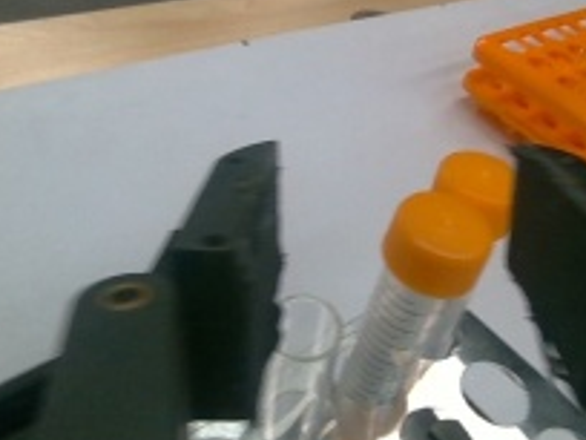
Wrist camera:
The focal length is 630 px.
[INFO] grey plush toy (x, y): Not found
